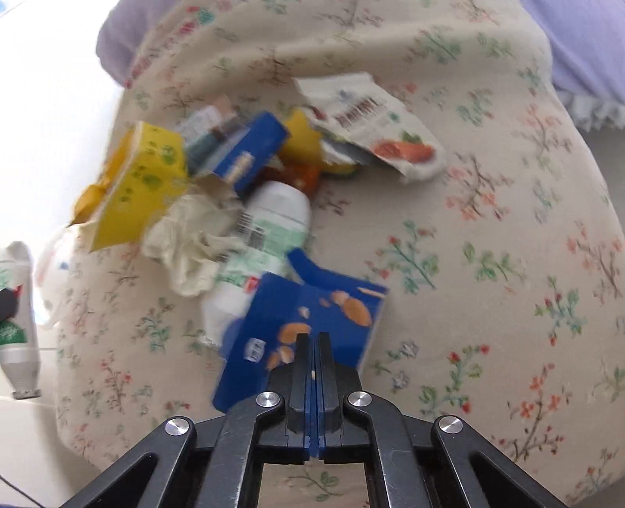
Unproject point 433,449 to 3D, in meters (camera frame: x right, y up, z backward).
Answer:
(0.036, -0.055, -0.050)

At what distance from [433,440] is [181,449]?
0.072m

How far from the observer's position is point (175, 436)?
49mm

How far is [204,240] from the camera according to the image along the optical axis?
0.221 metres

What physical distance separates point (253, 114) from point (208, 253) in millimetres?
194

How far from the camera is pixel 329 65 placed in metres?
0.230

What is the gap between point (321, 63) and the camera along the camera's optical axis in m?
0.228

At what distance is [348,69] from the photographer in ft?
0.763

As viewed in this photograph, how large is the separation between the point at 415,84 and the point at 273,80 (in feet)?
0.584

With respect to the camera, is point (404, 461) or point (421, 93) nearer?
point (404, 461)

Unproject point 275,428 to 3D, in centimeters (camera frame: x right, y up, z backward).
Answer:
(-1.2, -5.2, -6.4)

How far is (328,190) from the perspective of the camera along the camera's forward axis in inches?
9.54

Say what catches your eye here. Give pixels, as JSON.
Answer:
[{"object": "flattened snack box", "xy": [312, 324]}, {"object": "crumpled paper", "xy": [187, 242]}]

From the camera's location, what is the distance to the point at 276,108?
0.874 feet

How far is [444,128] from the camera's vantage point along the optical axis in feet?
0.707

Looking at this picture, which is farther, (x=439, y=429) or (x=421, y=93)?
(x=421, y=93)

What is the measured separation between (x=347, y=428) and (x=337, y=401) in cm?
1.1
